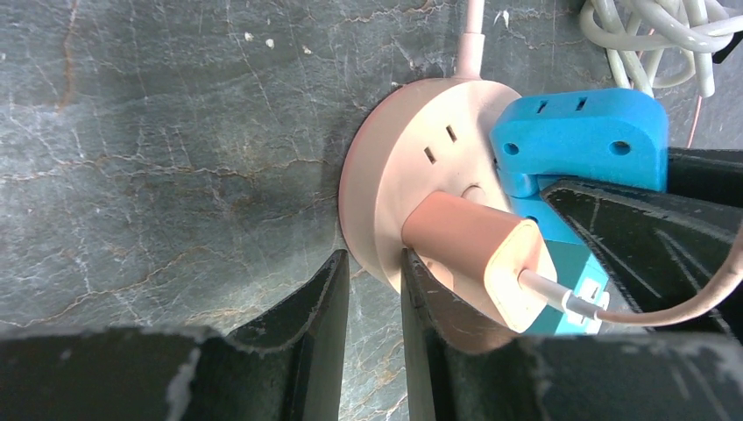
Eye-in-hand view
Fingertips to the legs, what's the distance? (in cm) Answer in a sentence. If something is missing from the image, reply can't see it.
can't see it
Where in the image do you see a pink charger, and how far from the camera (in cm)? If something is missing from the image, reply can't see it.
<473, 242>, 12.1 centimetres
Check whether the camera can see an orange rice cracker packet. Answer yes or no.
no
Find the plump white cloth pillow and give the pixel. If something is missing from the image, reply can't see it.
can't see it
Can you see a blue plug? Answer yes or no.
yes
